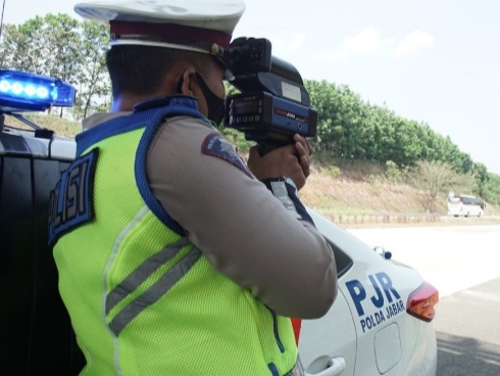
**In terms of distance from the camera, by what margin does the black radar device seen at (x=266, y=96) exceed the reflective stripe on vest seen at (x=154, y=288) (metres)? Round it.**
approximately 0.3 m

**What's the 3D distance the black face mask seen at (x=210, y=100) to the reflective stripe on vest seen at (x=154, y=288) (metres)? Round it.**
approximately 0.4 m

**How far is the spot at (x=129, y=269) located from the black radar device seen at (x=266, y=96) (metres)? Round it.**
approximately 0.5 m

